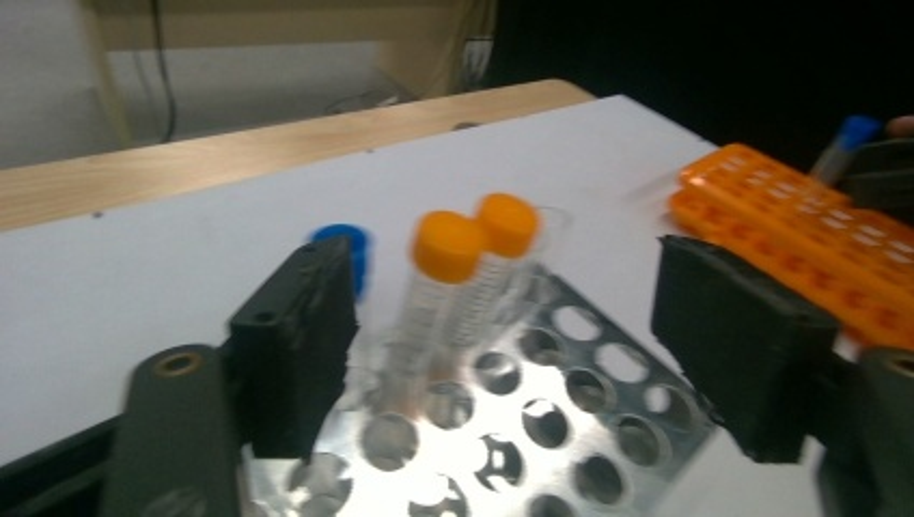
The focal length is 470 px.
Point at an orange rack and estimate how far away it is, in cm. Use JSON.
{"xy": [785, 216], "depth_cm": 35.6}
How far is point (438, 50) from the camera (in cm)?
181.8
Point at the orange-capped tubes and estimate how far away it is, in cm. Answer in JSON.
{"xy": [449, 250], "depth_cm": 12.7}
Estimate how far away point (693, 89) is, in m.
1.125
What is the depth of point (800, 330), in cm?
6.7
